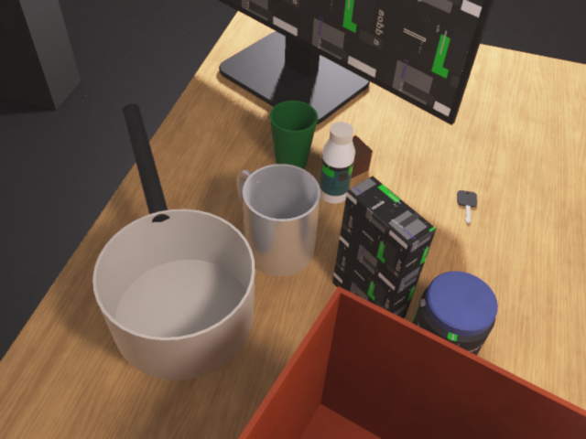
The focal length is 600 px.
The distance between the lens and the mug near [282, 201] is 30.5 inches.
The image puts the spot at pixel [329, 195] at a depth of 32.4 inches.
The segment joining the box near [381, 247] and the key near [467, 201] has a length of 11.0 inches.
The depth at the box near [381, 247] is 24.3 inches.
